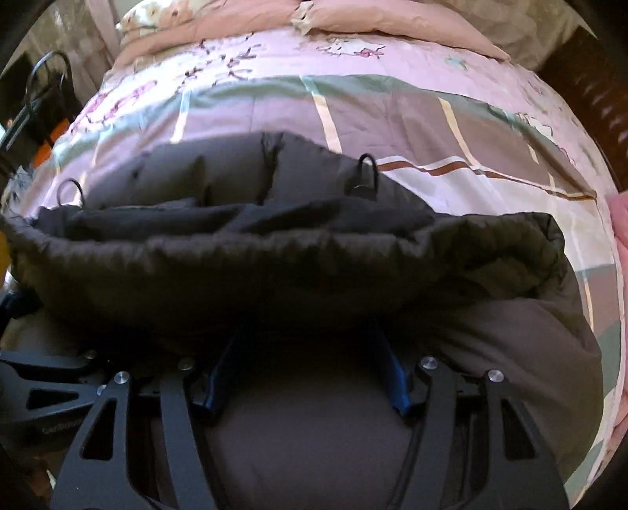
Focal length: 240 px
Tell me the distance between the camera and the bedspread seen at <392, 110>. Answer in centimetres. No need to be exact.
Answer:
27
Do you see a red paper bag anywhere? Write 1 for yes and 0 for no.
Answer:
0
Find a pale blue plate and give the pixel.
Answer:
no pale blue plate visible
